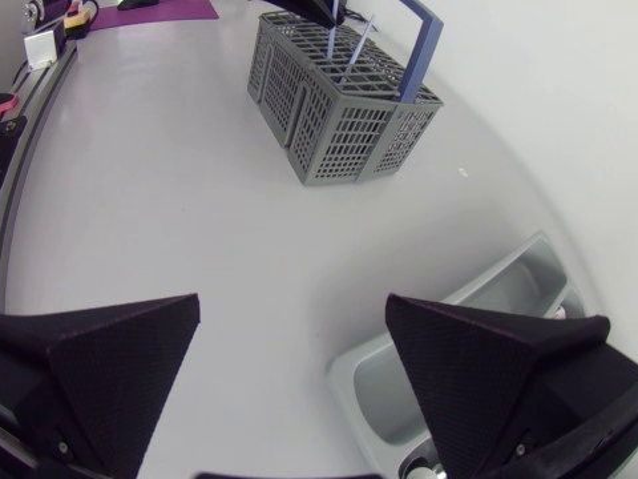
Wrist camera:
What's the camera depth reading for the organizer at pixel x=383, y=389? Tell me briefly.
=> The depth is 8.8 inches.
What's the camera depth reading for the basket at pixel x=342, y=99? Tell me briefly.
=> The depth is 9.0 inches.
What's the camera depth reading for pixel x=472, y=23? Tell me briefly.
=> The depth is 22.3 inches.
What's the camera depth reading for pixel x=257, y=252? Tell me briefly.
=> The depth is 10.3 inches.
